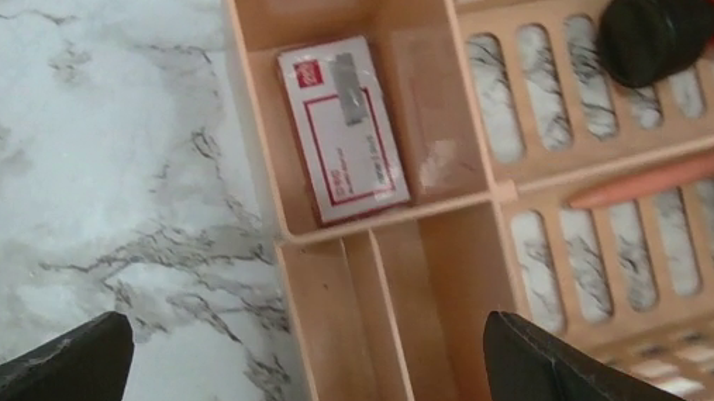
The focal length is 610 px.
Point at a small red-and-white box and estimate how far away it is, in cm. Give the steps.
Location: (345, 131)
Edges: (300, 140), (387, 117)
Size in pixels = sqrt((387 - 300)^2 + (140 - 117)^2) = 90 px
Real size ≈ 3.6 cm
Depth = focal length * real size / size in pixels = 610 * 3.6 / 90 = 24.4 cm
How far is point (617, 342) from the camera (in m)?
0.27
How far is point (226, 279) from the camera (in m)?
0.25
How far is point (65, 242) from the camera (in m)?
0.24
